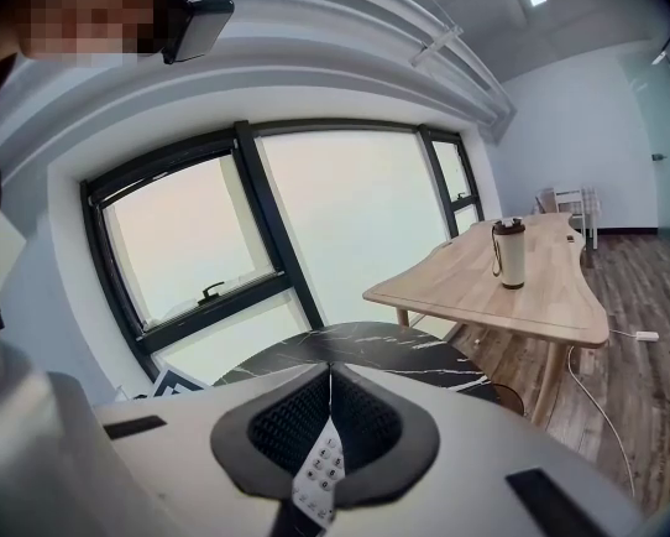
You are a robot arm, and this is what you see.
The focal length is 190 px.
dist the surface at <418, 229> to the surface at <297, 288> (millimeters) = 1183
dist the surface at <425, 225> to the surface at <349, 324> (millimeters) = 1374
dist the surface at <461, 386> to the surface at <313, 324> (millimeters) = 817
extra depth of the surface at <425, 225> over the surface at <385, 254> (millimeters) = 249
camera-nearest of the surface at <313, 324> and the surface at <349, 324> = surface at <349, 324>
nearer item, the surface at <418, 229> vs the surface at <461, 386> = surface at <461, 386>
